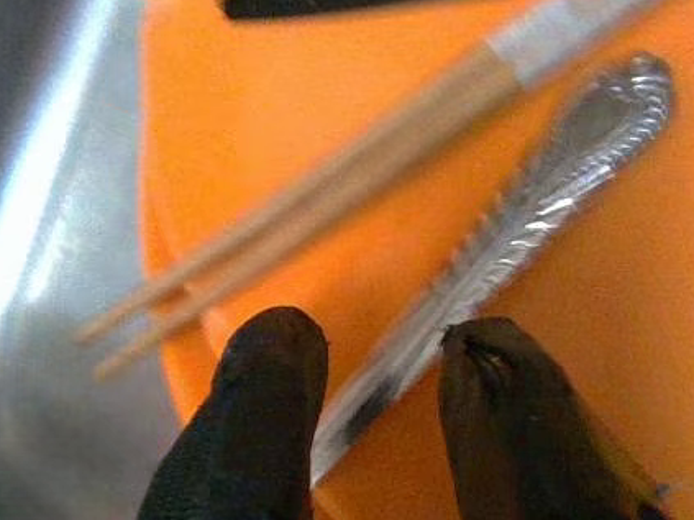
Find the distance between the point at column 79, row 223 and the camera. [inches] 10.5 in
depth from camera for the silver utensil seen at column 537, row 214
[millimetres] 120 mm
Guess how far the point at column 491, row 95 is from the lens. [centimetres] 13.6 cm
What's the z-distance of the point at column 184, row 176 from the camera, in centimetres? 17.5 cm
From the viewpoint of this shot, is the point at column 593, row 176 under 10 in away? yes
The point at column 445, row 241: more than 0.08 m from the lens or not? yes
